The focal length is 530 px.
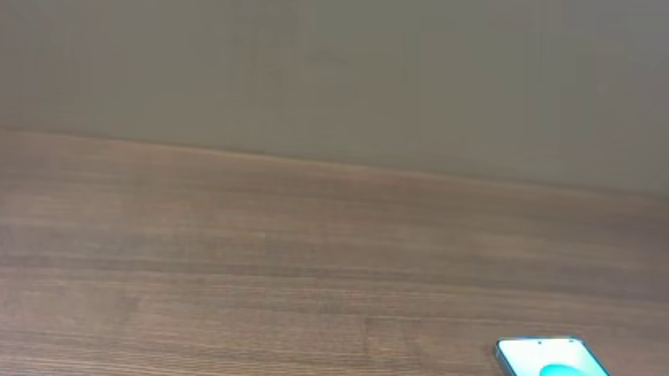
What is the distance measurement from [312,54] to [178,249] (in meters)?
0.272

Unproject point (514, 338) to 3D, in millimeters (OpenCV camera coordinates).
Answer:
(134, 113, 389)

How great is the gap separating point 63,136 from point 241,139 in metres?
0.204

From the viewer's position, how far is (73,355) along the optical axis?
310 millimetres

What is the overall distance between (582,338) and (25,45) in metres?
0.609

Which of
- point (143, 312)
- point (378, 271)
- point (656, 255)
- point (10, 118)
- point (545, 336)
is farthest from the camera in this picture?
point (10, 118)

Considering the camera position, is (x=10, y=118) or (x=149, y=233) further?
(x=10, y=118)

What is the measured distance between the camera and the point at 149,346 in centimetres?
32.6

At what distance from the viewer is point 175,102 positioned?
0.598 meters

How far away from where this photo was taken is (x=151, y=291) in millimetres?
376

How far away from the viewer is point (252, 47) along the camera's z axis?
57.7 cm

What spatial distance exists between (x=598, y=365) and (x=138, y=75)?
521 mm

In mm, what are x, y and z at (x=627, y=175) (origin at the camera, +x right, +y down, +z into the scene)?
(372, -16, 676)

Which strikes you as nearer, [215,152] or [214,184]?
[214,184]

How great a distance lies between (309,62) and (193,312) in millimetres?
327

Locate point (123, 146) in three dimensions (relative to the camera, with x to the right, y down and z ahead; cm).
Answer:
(-24.3, -4.8, 59.8)

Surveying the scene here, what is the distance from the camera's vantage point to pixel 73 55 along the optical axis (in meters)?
0.567

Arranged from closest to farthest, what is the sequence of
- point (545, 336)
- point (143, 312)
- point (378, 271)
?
point (143, 312), point (545, 336), point (378, 271)

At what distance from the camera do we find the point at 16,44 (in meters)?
0.557

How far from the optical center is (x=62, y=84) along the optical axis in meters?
0.580

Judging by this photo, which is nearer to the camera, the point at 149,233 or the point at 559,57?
the point at 149,233

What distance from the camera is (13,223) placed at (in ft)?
1.397

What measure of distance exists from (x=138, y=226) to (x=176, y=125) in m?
0.194
